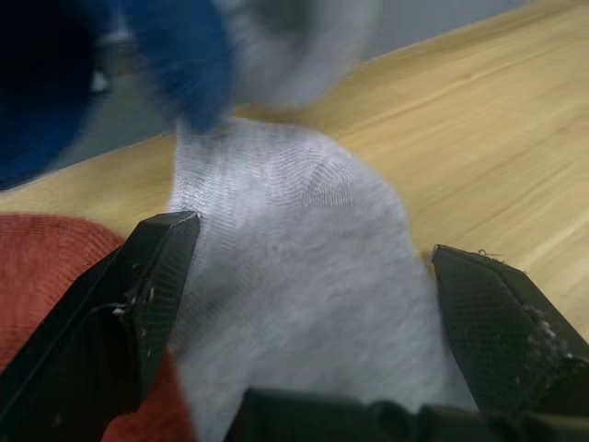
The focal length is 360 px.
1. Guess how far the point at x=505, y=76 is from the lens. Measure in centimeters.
Approximately 17.3 cm.
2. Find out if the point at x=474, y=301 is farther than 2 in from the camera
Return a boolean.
True
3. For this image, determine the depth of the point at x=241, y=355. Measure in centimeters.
Its depth is about 8.4 cm.
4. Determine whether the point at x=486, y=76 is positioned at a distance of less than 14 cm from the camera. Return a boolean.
False
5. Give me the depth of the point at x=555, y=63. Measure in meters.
I'd estimate 0.183 m.
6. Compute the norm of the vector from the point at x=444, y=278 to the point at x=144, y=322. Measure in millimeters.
72 mm or so.
